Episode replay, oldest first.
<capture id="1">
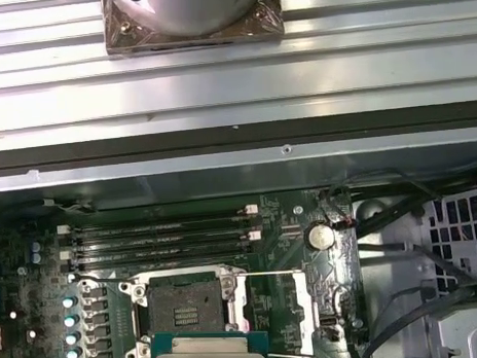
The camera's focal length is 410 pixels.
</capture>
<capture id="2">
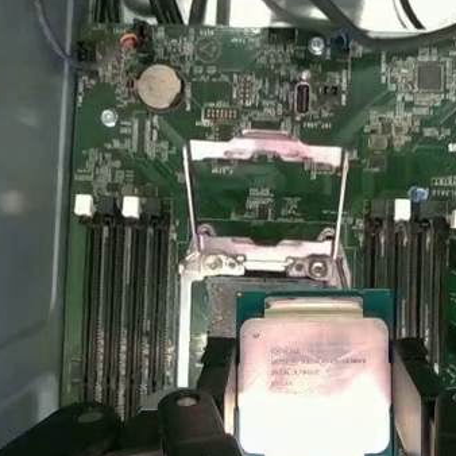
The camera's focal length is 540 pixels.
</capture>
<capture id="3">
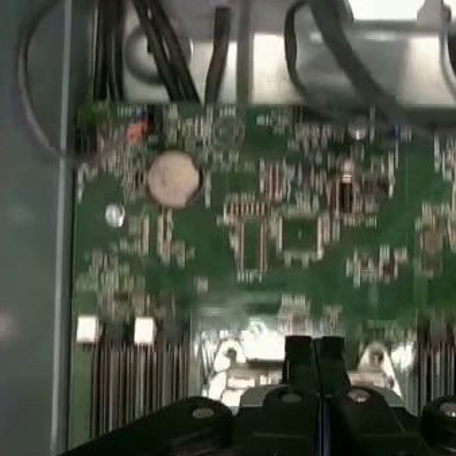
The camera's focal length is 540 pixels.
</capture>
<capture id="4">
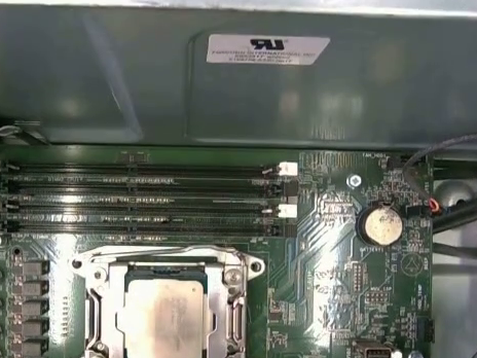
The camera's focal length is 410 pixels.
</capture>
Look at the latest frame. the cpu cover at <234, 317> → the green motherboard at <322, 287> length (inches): 2
